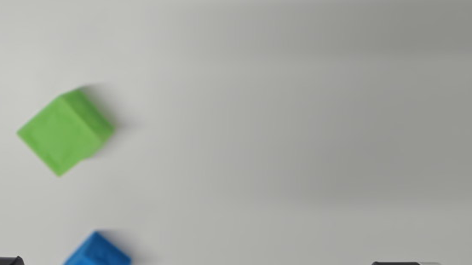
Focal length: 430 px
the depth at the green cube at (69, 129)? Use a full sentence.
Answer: The distance from the camera to the green cube at (69, 129) is 38.5cm.
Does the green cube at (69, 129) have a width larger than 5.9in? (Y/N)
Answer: N
